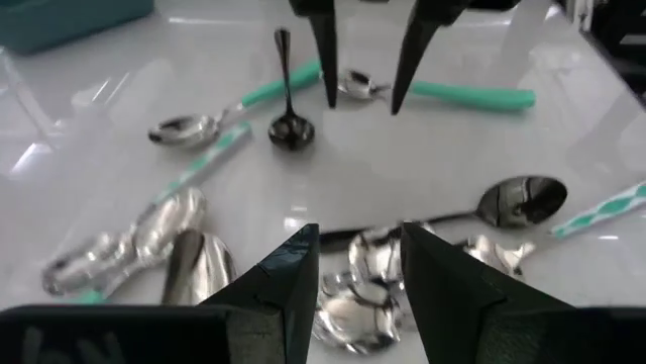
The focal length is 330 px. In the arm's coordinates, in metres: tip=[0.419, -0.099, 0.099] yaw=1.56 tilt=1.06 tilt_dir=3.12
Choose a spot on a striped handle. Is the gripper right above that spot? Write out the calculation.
Striped handle: pixel (629, 200)
Spot straight below the gripper: (342, 322)
Error right in the image: about 0.203 m
Error up in the image: about 0.082 m
Image right, in the arm's axes = (cos(yaw), sin(yaw)) = (cos(1.56), sin(1.56)) = (0.011, 1.000)
Image up, in the arm's axes = (-sin(yaw), cos(yaw)) = (-1.000, 0.011)
Move = error right * image right + error up * image up = 0.203 * (0.011, 1.000) + 0.082 * (-1.000, 0.011) = (-0.080, 0.204) m
Goal = tip + move = (0.419, -0.099) + (-0.080, 0.204) = (0.339, 0.105) m
Distance to move = sqrt((-0.080)^2 + 0.204^2) = 0.219 m
Lined up (within 0.02 m)? 0.219 >= 0.02, so no
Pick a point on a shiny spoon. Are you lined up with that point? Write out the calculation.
Shiny spoon: pixel (290, 129)
Spot straight below the gripper: (342, 322)
Error right in the image: about -0.038 m
Error up in the image: about 0.152 m
Image right, in the arm's axes = (cos(yaw), sin(yaw)) = (cos(1.56), sin(1.56)) = (0.011, 1.000)
Image up, in the arm's axes = (-sin(yaw), cos(yaw)) = (-1.000, 0.011)
Move = error right * image right + error up * image up = -0.038 * (0.011, 1.000) + 0.152 * (-1.000, 0.011) = (-0.152, -0.036) m
Goal = tip + move = (0.419, -0.099) + (-0.152, -0.036) = (0.267, -0.135) m
Distance to move = sqrt((-0.152)^2 + (-0.036)^2) = 0.156 m
Lined up (within 0.02 m)? 0.156 >= 0.02, so no
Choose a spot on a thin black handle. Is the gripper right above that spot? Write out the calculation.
Thin black handle: pixel (281, 34)
Spot straight below the gripper: (342, 322)
Error right in the image: about -0.056 m
Error up in the image: about 0.294 m
Image right, in the arm's axes = (cos(yaw), sin(yaw)) = (cos(1.56), sin(1.56)) = (0.011, 1.000)
Image up, in the arm's axes = (-sin(yaw), cos(yaw)) = (-1.000, 0.011)
Move = error right * image right + error up * image up = -0.056 * (0.011, 1.000) + 0.294 * (-1.000, 0.011) = (-0.295, -0.053) m
Goal = tip + move = (0.419, -0.099) + (-0.295, -0.053) = (0.124, -0.152) m
Distance to move = sqrt((-0.295)^2 + (-0.053)^2) = 0.300 m
Lined up (within 0.02 m)? 0.300 >= 0.02, so no
